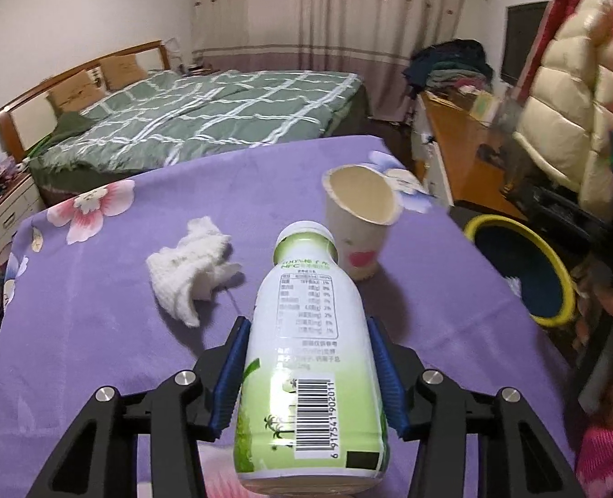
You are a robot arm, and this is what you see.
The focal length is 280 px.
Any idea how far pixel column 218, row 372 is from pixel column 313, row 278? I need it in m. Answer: 0.058
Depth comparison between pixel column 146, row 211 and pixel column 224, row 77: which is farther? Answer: pixel column 224, row 77
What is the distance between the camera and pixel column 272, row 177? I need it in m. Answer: 0.364
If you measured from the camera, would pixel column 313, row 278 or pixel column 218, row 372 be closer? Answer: pixel column 218, row 372
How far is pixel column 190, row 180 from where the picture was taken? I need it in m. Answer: 0.352
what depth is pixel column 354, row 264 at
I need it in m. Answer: 0.230
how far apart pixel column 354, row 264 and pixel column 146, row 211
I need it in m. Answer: 0.272
